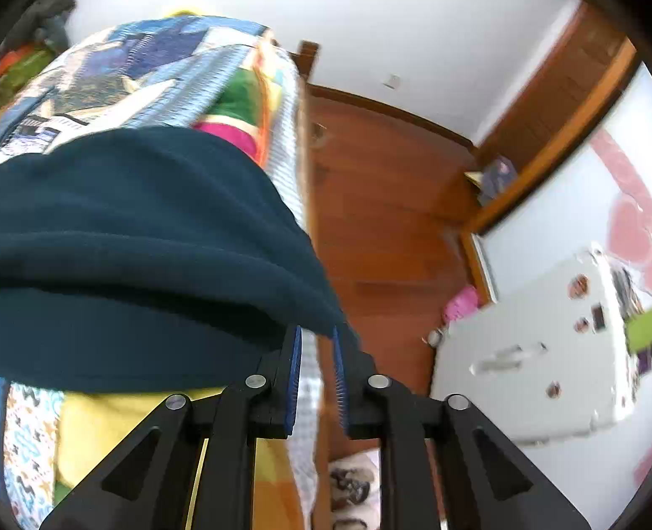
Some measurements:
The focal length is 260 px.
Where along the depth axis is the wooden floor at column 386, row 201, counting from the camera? 114.4 cm
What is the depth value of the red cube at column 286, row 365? no red cube visible
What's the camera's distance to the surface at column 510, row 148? 130.7 cm
